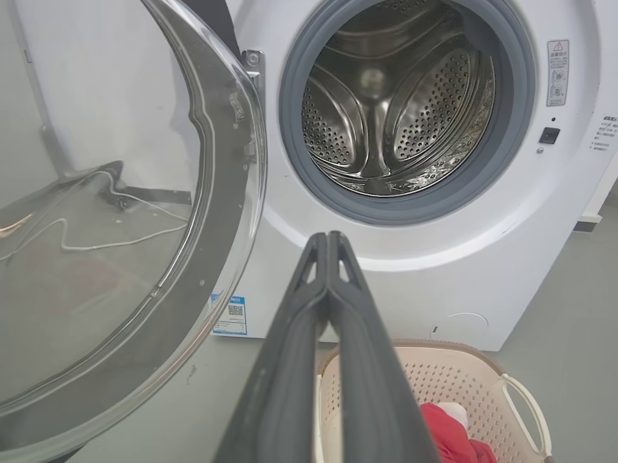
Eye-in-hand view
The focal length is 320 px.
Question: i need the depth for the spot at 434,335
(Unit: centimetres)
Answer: ~63.0 cm

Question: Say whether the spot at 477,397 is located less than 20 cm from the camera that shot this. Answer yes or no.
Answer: No

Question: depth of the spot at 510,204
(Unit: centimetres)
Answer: ~47.3 cm

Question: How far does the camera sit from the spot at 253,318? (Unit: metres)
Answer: ~0.628 m

